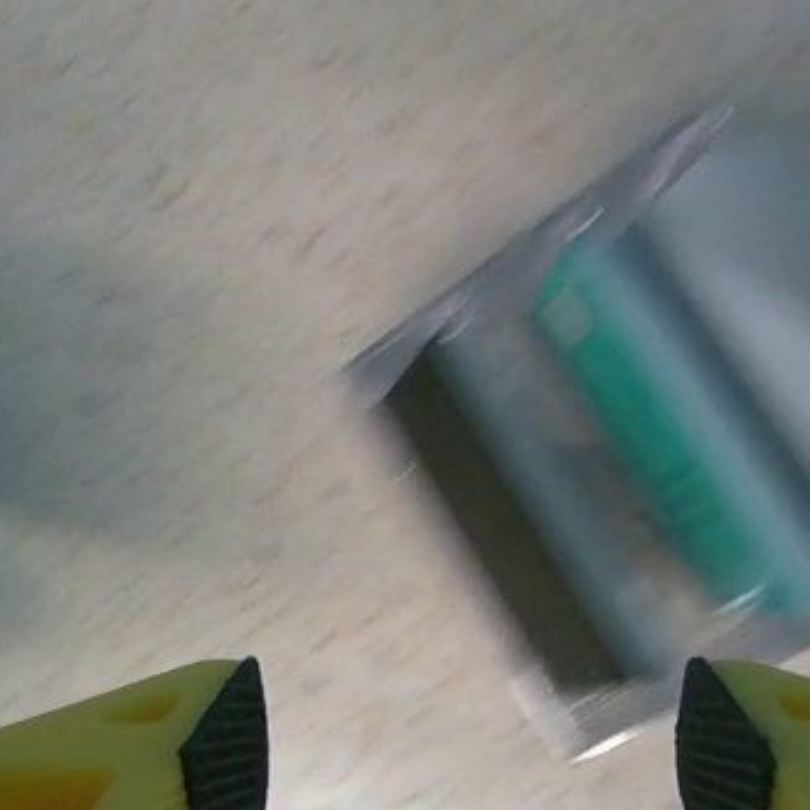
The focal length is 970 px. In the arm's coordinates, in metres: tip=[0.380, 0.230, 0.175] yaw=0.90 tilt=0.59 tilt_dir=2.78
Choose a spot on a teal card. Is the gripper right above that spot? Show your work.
Teal card: pixel (683, 437)
Where the gripper would land: (580, 566)
Offset right in the picture ≈ 0.022 m
Offset up in the picture ≈ 0.027 m
Picture right, in the arm's axes = (cos(yaw), sin(yaw)) = (cos(0.90), sin(0.90)) = (0.622, 0.783)
Picture up, in the arm's axes = (-sin(yaw), cos(yaw)) = (-0.783, 0.622)
Move = offset right · picture right + offset up · picture up = 0.022 · (0.622, 0.783) + 0.027 · (-0.783, 0.622) = (-0.007, 0.034) m
New position = tip + move = (0.380, 0.230) + (-0.007, 0.034) = (0.373, 0.264) m
Distance to move = √((-0.007)² + 0.034²) = 0.035 m
Lined up (within 0.02 m)? 0.035 ≥ 0.02, so no
